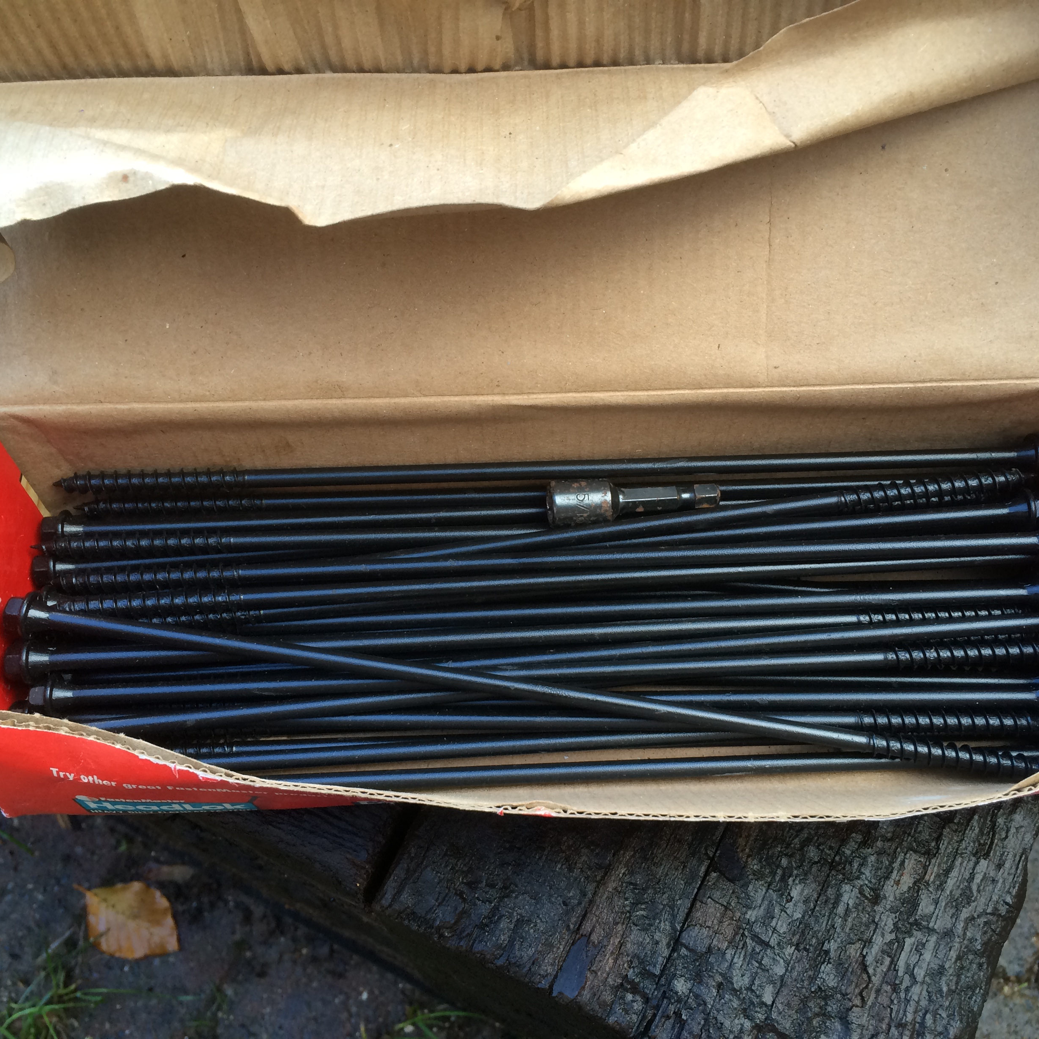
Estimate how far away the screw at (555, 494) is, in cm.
30.8
